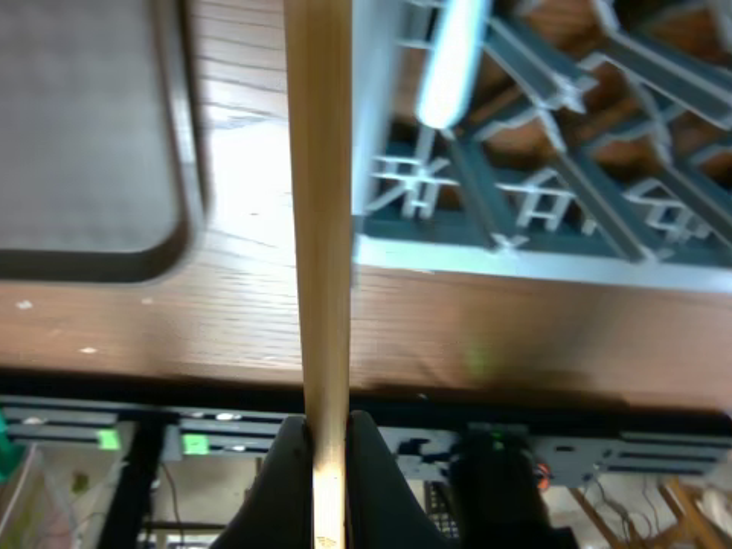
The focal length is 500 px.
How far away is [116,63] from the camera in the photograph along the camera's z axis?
0.208 m

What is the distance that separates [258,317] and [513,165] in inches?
6.85

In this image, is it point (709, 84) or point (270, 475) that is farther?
point (709, 84)

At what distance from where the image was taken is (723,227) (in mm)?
212

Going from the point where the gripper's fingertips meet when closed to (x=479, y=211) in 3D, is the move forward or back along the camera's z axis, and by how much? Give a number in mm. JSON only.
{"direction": "forward", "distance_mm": 95}

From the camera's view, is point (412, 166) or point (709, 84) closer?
point (709, 84)

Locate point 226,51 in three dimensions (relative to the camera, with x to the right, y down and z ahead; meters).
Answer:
(-0.061, -0.097, 0.210)

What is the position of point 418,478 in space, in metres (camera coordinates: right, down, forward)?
(0.041, 0.163, 0.400)

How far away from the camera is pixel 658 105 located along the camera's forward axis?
0.219 meters

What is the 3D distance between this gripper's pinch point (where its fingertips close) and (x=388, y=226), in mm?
169

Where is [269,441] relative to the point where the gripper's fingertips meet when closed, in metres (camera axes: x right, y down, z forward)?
(-0.066, 0.091, 0.274)

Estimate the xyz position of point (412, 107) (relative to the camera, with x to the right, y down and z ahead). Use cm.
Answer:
(2.1, -7.7, 22.9)

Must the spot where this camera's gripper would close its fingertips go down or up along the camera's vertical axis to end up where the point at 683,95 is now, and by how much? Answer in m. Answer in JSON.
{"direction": "up", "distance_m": 0.092}

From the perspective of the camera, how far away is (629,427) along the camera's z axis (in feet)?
1.269

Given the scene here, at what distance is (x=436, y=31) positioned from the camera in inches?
7.92

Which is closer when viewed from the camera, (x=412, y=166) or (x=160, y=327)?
(x=412, y=166)

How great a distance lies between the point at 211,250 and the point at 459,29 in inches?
6.74

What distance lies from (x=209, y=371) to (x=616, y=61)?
0.294 m

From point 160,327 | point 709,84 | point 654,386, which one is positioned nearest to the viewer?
point 709,84

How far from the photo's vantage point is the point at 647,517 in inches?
69.83

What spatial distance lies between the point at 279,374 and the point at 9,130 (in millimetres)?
216

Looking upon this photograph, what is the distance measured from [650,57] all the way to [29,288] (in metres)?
0.334

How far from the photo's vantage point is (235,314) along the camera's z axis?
0.309 meters

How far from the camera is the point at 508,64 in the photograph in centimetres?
17.1

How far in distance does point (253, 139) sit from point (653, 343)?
296mm

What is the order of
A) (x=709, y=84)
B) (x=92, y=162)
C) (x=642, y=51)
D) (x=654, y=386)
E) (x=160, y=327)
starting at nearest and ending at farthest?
(x=709, y=84) < (x=642, y=51) < (x=92, y=162) < (x=160, y=327) < (x=654, y=386)

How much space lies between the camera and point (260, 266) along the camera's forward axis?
0.285 m
